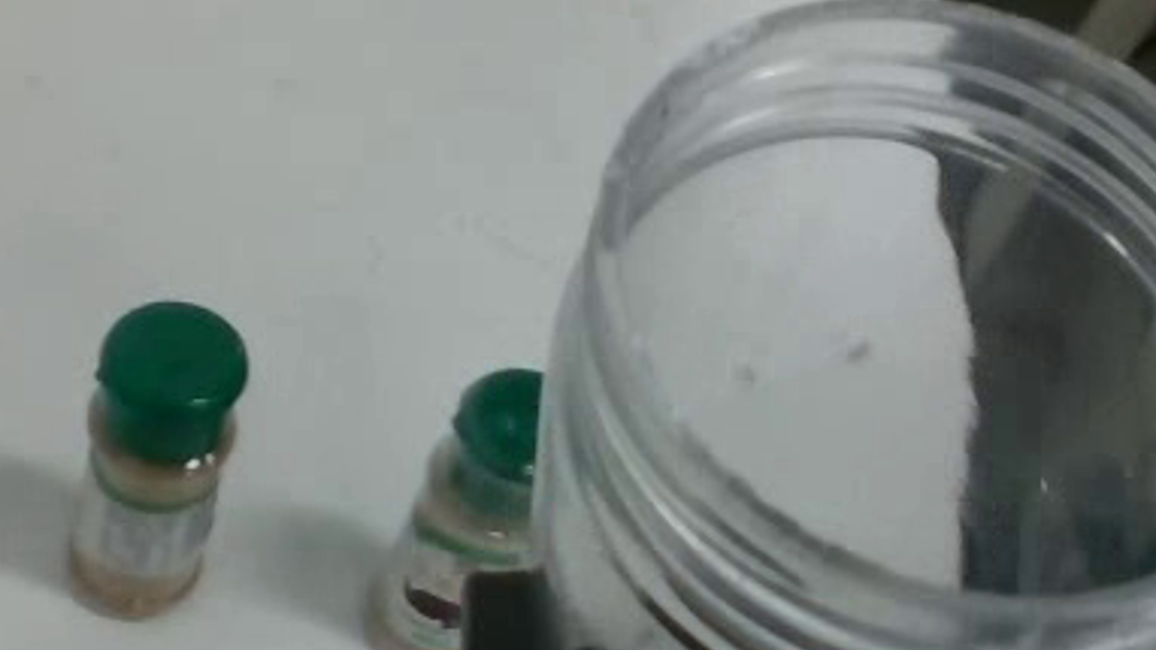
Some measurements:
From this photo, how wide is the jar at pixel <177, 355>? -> 3.3 cm
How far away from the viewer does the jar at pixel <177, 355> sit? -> 45.3 cm
